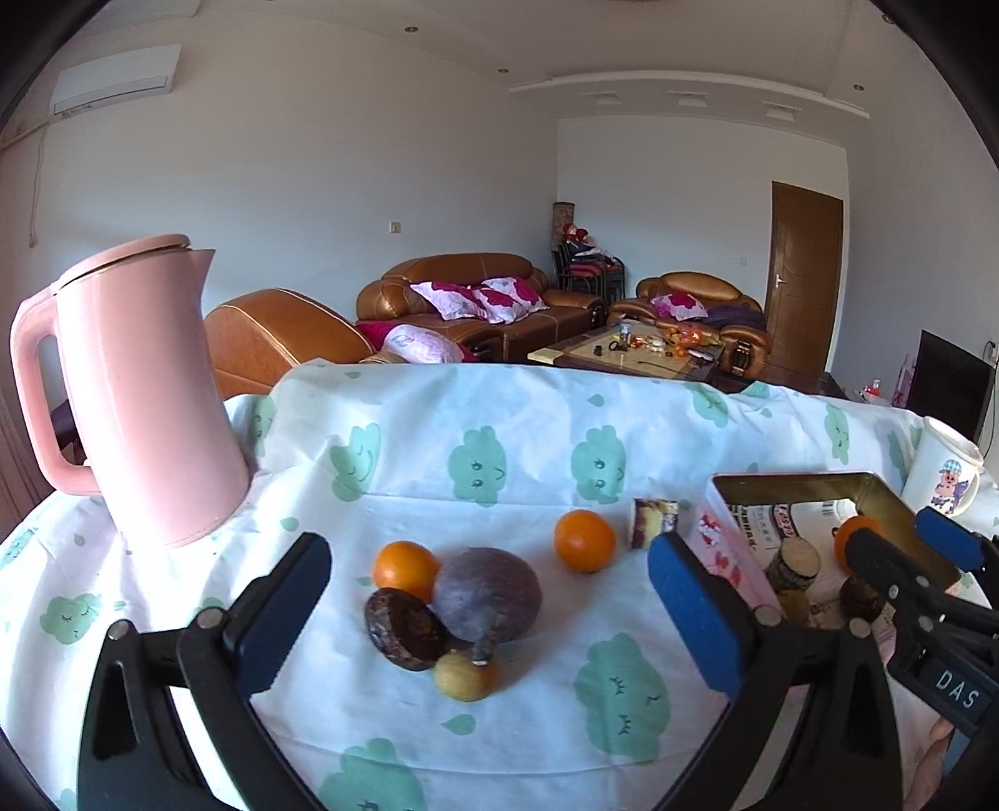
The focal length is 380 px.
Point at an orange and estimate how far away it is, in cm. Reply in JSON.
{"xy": [584, 536], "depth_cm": 20.5}
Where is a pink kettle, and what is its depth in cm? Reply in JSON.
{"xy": [164, 457], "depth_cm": 19.4}
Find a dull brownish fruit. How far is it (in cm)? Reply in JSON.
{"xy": [462, 680], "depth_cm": 13.1}
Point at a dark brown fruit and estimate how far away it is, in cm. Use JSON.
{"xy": [407, 632], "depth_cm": 14.7}
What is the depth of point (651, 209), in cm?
354.4
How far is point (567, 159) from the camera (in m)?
3.817
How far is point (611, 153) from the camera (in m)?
3.499
